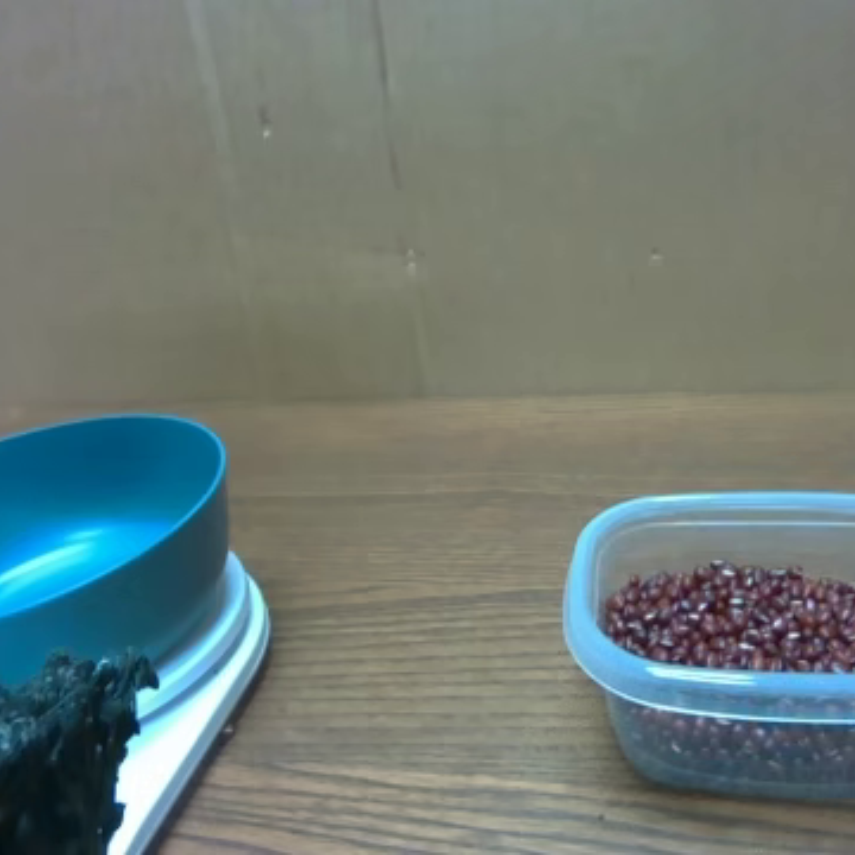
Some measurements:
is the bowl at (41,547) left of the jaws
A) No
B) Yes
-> B
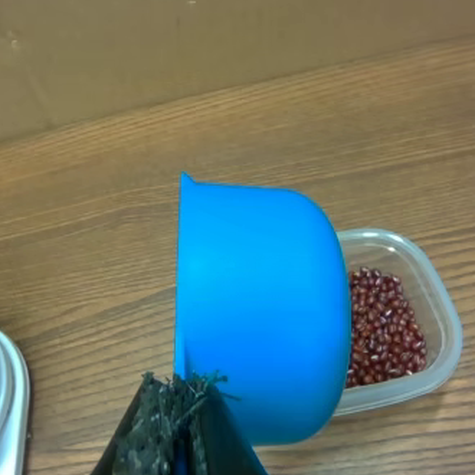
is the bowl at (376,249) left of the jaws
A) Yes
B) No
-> B
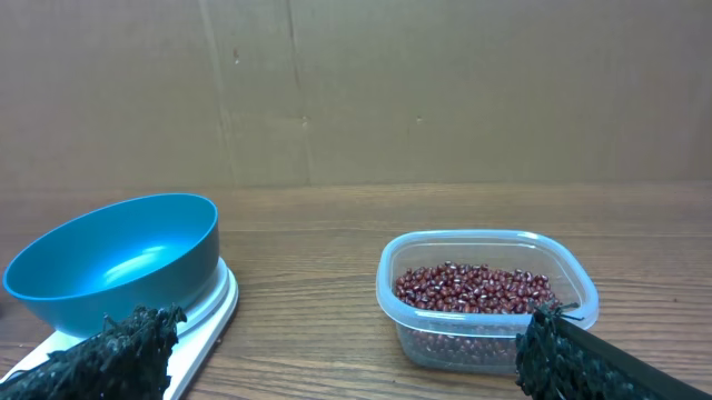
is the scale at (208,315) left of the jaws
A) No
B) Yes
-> B
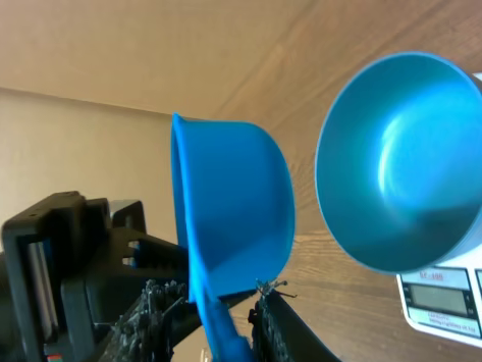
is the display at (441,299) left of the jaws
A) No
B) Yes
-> A
